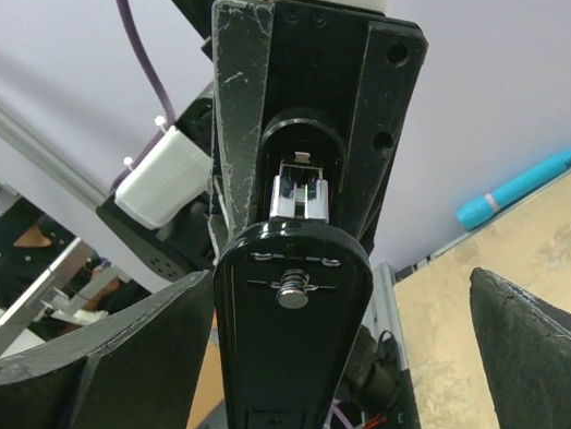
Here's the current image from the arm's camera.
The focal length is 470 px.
[request] What's the depth to the spot at pixel (284, 393) (m)? Number only.
[reply] 0.145
[request] Which of these two is further from the camera: the spot at pixel (263, 355), the spot at pixel (28, 149)?
[reply] spot at pixel (28, 149)
[request] What distance is the spot at pixel (107, 104) from the camera at (m)? Number only.
[reply] 0.784
[request] From the camera, how far is the spot at pixel (329, 169) (m)? Number only.
[reply] 0.153
[request] Determine the distance from the spot at pixel (284, 393) to the spot at pixel (263, 355). Answer in m. Number only.
[reply] 0.022
[request] Could you estimate how far the spot at pixel (84, 63) is from the camera (m)? Number only.
[reply] 0.754
